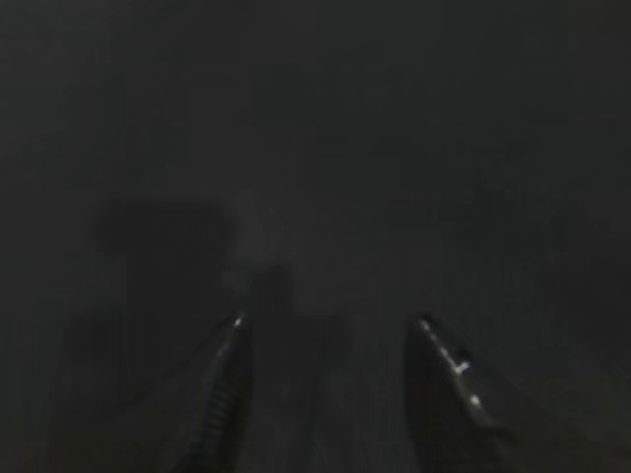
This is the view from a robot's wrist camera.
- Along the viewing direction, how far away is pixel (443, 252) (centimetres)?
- It's about 27 cm away.
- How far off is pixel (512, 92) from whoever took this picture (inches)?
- Depth: 12 in.
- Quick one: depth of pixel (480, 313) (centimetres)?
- Its depth is about 25 cm.
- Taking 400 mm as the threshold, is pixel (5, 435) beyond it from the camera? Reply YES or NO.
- NO
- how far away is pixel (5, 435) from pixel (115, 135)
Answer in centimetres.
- Best guess: 17 cm.
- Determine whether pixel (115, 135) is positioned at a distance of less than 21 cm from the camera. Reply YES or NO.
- NO
